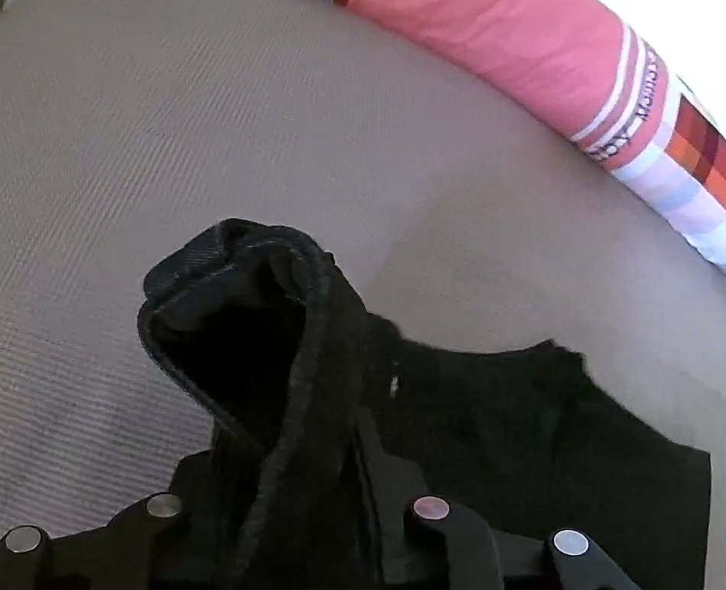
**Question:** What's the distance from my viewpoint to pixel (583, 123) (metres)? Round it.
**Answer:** Around 0.45 m.

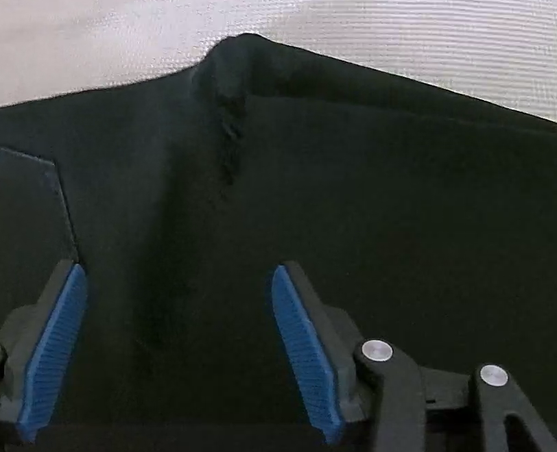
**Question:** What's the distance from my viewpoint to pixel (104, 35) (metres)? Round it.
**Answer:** Around 0.23 m.

